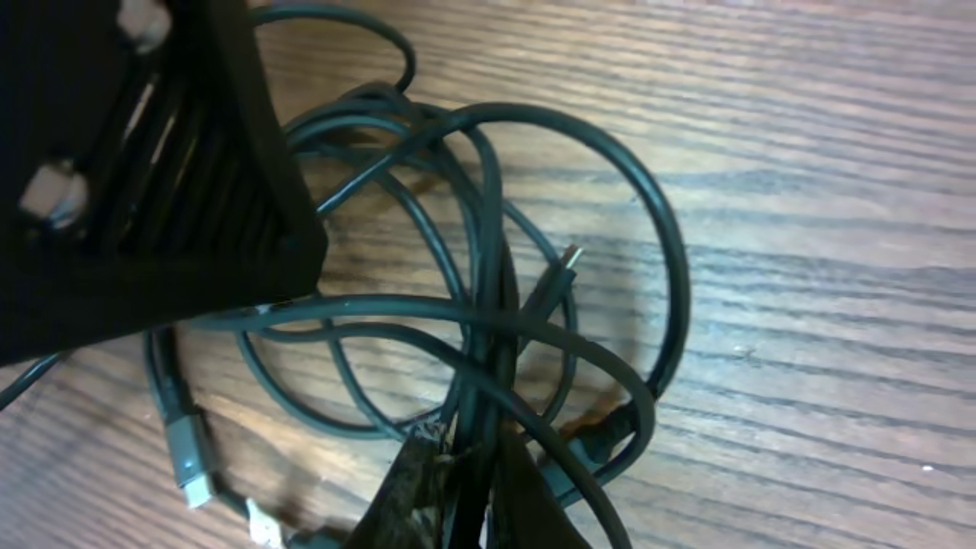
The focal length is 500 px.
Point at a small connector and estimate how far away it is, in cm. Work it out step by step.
Position in the image: (191, 455)
Edges: (183, 417), (201, 503)
Size in the image = √((201 - 183)² + (503 - 417)²) = 88 px
True size ≈ 2.9 cm
Distance from the camera = focal length · true size / size in the image = 500 · 2.9 / 88 = 16.5 cm
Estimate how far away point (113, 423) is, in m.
0.18
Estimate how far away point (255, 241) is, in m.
0.09
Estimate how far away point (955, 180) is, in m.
0.14
